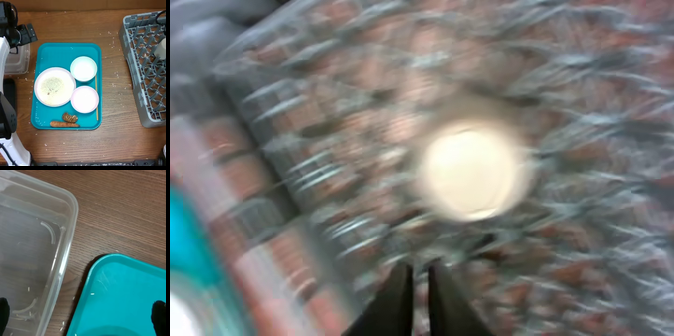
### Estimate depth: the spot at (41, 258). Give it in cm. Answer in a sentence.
I'd estimate 24.1 centimetres.

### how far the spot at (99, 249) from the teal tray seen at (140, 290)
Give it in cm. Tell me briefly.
Somewhere around 10.4 centimetres.

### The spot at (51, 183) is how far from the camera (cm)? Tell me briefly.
Somewhere near 25.3 centimetres.

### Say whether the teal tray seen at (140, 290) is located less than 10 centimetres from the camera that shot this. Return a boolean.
False

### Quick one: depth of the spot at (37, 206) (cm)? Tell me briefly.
Roughly 24.4 centimetres from the viewpoint.

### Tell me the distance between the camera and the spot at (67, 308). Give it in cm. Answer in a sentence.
The depth is 24.6 centimetres.

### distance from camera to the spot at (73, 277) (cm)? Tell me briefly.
Approximately 25.0 centimetres.

